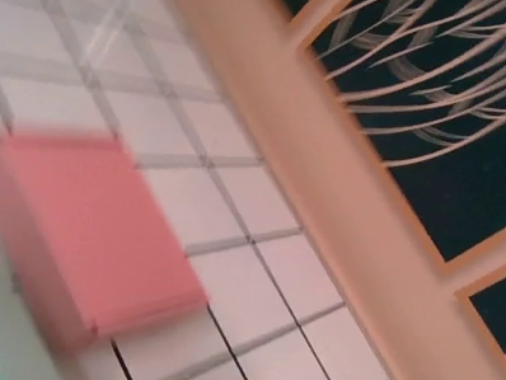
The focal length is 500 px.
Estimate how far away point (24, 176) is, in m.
0.324
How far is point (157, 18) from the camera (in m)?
0.636
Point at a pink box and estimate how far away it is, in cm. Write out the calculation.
Position in the image: (94, 252)
Endpoints: (9, 258), (154, 199)
Size in pixels = sqrt((154 - 9)^2 + (258 - 199)^2) = 157 px
Physical size: about 11.1 cm
Depth = focal length * physical size / size in pixels = 500 * 11.1 / 157 = 35.4 cm
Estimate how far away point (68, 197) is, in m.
0.338
